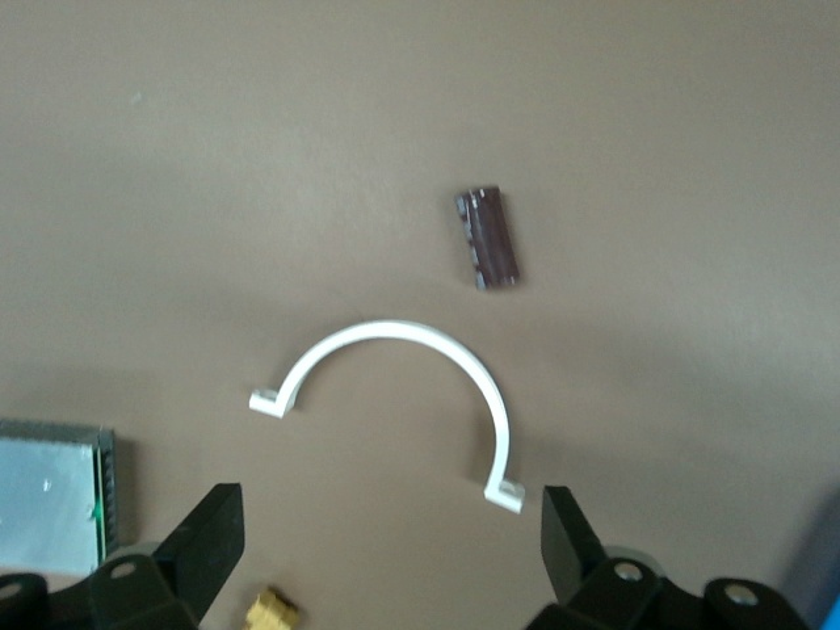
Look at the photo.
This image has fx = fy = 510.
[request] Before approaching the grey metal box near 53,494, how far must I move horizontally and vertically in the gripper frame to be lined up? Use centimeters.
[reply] You'd move 25.6 centimeters left and 7.9 centimeters down.
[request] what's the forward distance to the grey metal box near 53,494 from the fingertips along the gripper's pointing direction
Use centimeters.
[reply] Something like 19.0 centimeters.
